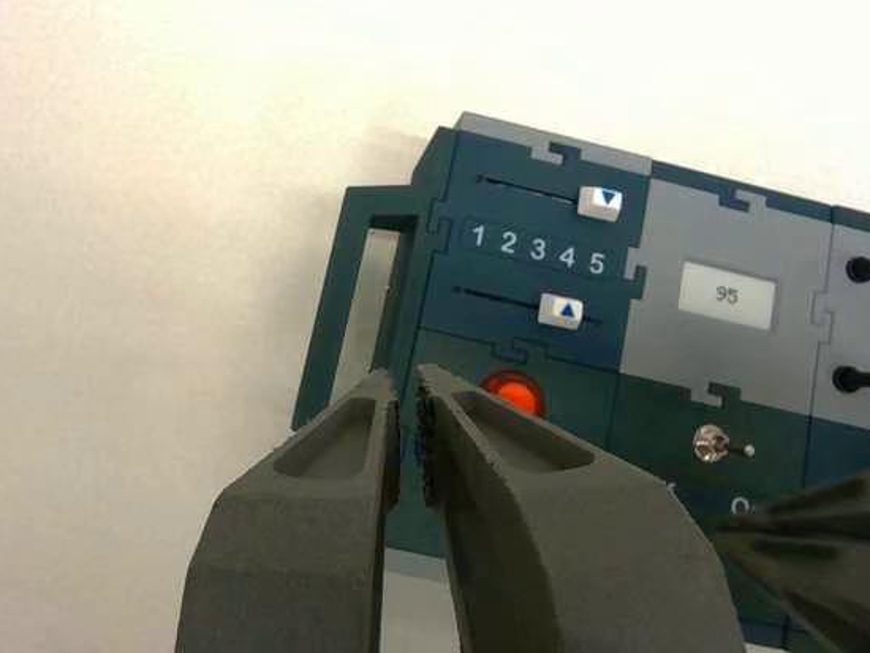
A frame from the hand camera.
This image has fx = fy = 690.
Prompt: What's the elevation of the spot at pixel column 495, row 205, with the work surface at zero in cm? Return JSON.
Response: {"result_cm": 8.5}

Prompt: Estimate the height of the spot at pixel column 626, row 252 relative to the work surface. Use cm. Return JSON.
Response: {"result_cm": 8.4}

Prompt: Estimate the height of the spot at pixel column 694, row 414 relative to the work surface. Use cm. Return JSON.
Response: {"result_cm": 8.5}

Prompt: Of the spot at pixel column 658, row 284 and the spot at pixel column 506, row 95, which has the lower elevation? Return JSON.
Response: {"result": "spot at pixel column 506, row 95"}

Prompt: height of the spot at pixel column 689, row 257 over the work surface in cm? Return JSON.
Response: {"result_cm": 8.4}

